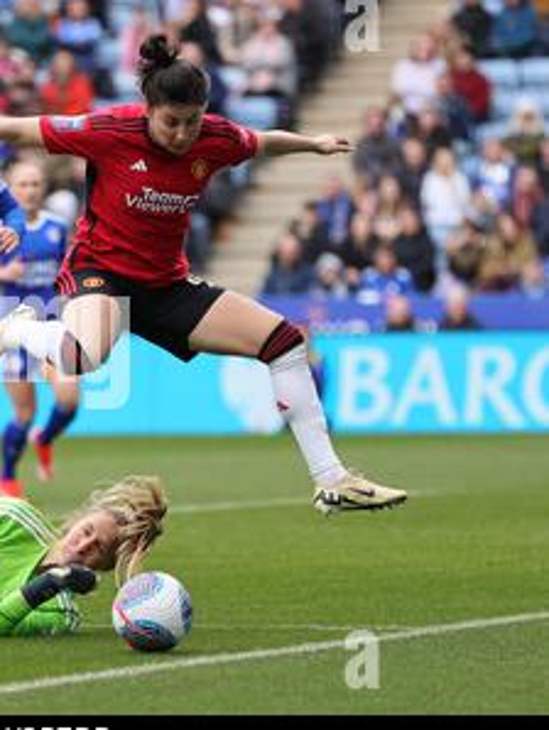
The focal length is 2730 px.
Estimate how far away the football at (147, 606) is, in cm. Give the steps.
Opposite edges: (151, 570), (151, 652)
Actual size ≈ 29.3 cm
Apparent size = 652 − 570 = 82 px
Depth = focal length × actual size ÷ apparent size = 2730 × 29.3 ÷ 82 = 975.5 cm
